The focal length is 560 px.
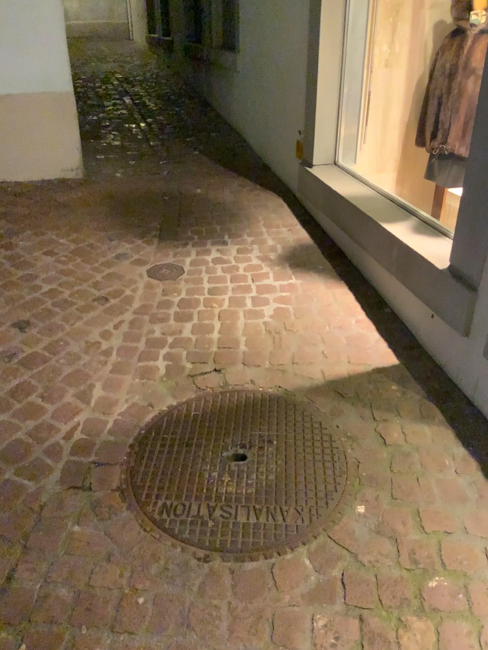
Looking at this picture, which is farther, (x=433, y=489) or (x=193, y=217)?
(x=193, y=217)

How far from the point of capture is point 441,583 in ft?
4.62

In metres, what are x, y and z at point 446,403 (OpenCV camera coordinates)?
(0.71, 0.28, 1.96)

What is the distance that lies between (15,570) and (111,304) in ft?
4.37

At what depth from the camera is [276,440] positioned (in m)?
1.86

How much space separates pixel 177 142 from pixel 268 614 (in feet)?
13.9

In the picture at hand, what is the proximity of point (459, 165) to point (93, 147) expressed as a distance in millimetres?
2972

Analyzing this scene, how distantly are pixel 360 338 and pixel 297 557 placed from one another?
1076mm

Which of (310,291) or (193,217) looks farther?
(193,217)

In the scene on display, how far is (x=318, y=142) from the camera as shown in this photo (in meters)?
3.25

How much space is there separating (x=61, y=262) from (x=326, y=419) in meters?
1.67

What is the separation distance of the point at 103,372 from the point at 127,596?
3.09ft

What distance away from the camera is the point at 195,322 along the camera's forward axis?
2.45m

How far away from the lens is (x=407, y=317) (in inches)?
93.1

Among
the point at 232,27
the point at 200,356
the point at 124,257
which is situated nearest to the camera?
the point at 200,356

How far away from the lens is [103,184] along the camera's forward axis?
3.87 m

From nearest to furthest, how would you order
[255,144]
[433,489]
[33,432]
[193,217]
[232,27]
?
[433,489] < [33,432] < [193,217] < [255,144] < [232,27]

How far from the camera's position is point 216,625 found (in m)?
1.33

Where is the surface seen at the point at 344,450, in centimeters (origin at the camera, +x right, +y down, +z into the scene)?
(33, 41, 181)

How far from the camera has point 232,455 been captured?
1.80 metres

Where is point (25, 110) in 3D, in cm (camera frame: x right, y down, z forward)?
(-143, -140, 361)

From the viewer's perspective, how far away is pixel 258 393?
2.07 metres

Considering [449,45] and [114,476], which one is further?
[449,45]
